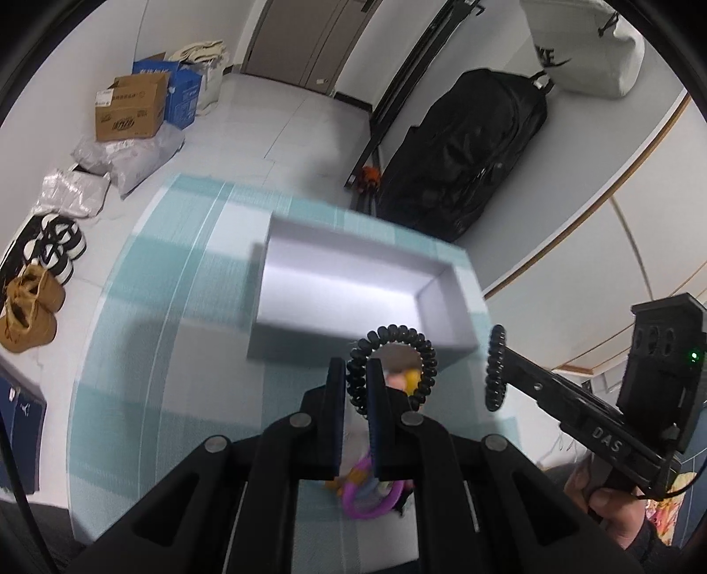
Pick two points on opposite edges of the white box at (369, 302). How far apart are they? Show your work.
True size ≈ 19.1 cm
Endpoints: (259, 287), (470, 317)
Size in pixels = sqrt((470 - 259)^2 + (317 - 287)^2) = 213 px
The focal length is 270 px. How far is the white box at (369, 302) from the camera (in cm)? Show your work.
Distance from the camera = focal length * true size / size in pixels = 270 * 19.1 / 213 = 24.2 cm
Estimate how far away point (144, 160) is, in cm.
63.1
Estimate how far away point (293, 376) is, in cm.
20.1
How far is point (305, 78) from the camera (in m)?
1.690
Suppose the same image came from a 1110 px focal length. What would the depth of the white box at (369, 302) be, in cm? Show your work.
Distance from the camera = focal length * true size / size in pixels = 1110 * 19.1 / 213 = 99.5 cm
